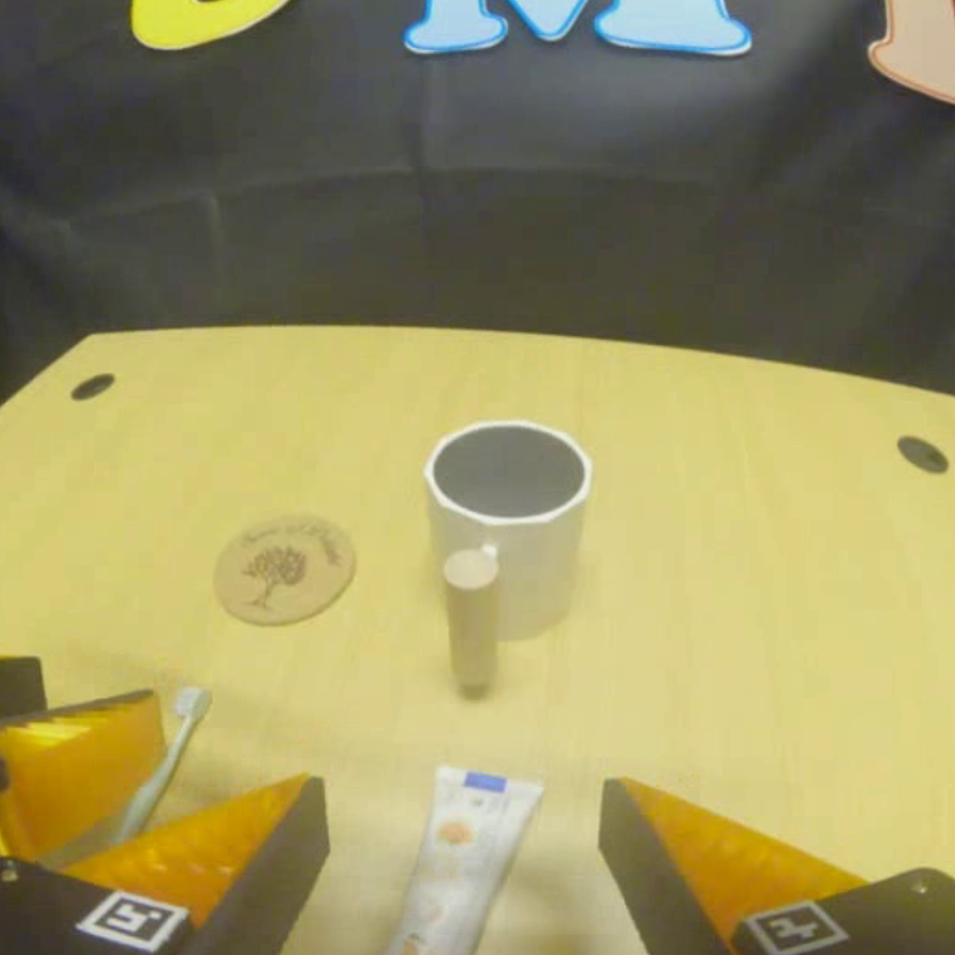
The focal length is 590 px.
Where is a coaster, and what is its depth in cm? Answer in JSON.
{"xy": [285, 568], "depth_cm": 34.8}
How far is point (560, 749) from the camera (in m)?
0.262
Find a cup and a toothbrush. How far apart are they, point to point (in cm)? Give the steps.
Cup: at (507, 471), depth ≈ 31.1 cm
Toothbrush: at (194, 697), depth ≈ 27.8 cm
Offset across the image ≈ 21.5 cm
Depth offset = 31.1 - 27.8 = 3.3 cm
Total distance = √(offset across the image² + depth offset²) = √(21.5² + 3.3²) = 21.8 cm
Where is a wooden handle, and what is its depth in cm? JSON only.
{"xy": [473, 586], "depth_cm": 21.6}
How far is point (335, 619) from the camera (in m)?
0.323
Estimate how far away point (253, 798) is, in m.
0.123
